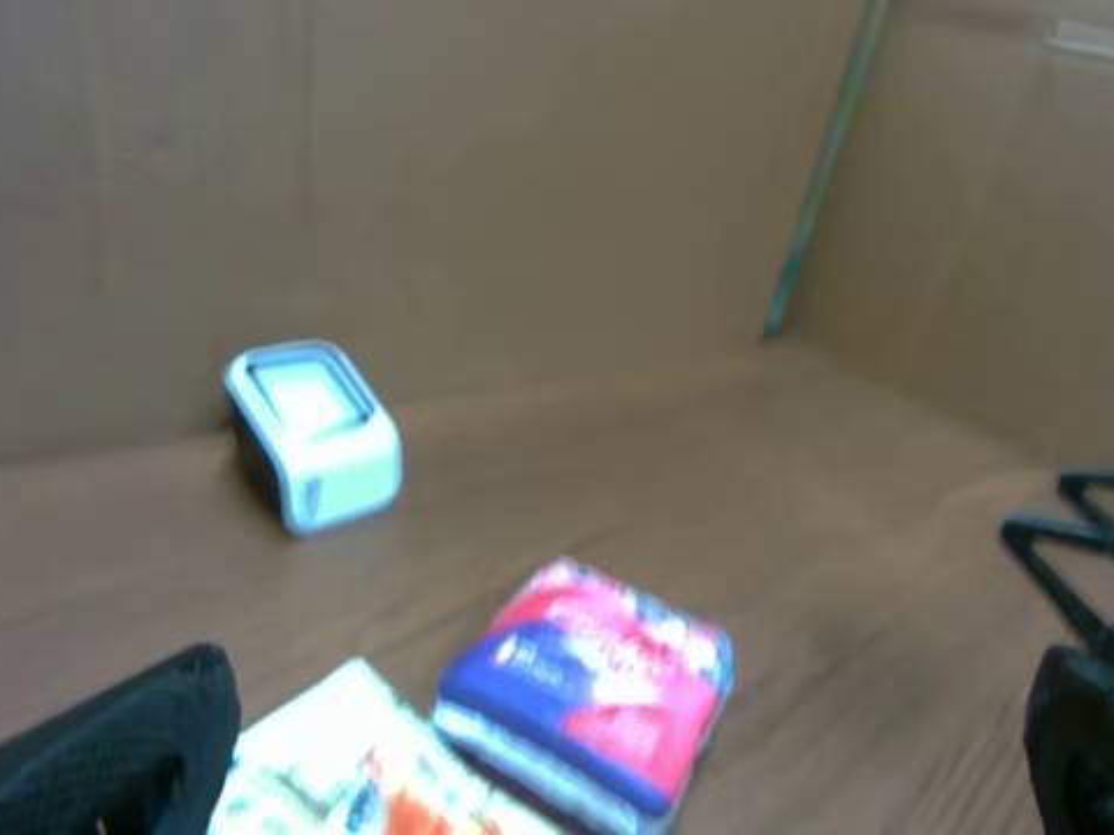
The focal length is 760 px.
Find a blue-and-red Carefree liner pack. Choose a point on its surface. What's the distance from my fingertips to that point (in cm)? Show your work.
Where the fingertips would meet: pixel (609, 685), depth: about 9.5 cm
Blue-and-red Carefree liner pack: pixel (586, 687), depth: about 38.4 cm
Ahead = object depth - fingertip depth = 38.4 - 9.5 = 28.9 cm
Right of the fingertips: about -1.5 cm
Down from the fingertips: about 10.3 cm
Straight-line distance = sqrt(ahead^2 + right^2 + down^2) = sqrt(28.9^2 + (-1.5)^2 + 10.3^2) = 30.7 cm
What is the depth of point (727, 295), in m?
1.012
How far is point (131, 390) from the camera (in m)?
0.571
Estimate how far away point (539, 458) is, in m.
0.687
